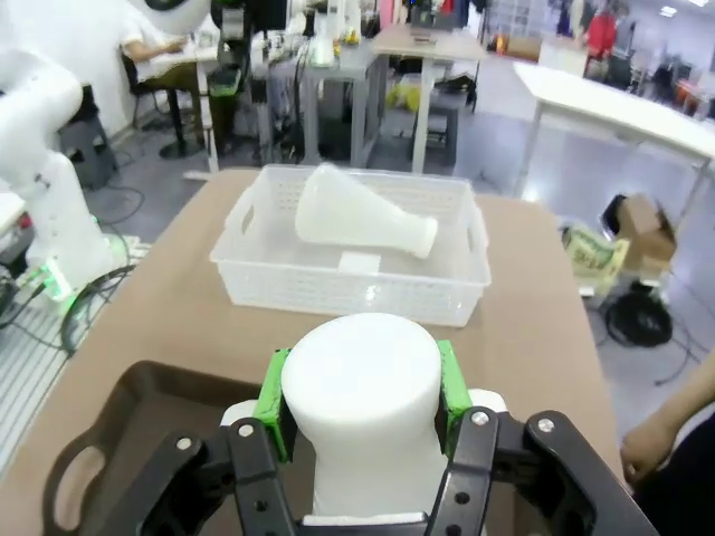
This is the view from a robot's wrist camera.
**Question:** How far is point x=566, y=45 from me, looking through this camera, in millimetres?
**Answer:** Approx. 3820 mm

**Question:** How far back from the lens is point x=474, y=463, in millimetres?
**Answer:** Approx. 84 mm

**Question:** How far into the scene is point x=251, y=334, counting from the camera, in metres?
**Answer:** Approx. 0.416 m

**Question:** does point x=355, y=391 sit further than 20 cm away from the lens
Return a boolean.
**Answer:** False

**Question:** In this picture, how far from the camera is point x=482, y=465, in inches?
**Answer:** Approx. 3.3 in

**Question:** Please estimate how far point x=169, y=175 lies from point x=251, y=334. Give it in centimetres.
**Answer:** Approx. 240.5 cm

